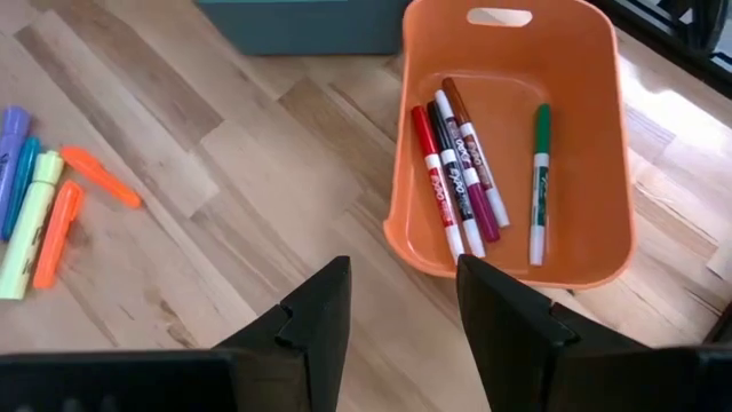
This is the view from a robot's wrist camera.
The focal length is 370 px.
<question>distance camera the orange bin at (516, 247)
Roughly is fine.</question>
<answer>28 cm</answer>
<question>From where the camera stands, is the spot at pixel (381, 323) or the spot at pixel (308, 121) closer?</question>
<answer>The spot at pixel (381, 323)</answer>
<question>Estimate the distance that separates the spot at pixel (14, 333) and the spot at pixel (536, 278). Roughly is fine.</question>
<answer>39 cm</answer>
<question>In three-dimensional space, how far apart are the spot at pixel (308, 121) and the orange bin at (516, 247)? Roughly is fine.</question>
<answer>20 cm</answer>
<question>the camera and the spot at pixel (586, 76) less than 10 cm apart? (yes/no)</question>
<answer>No</answer>
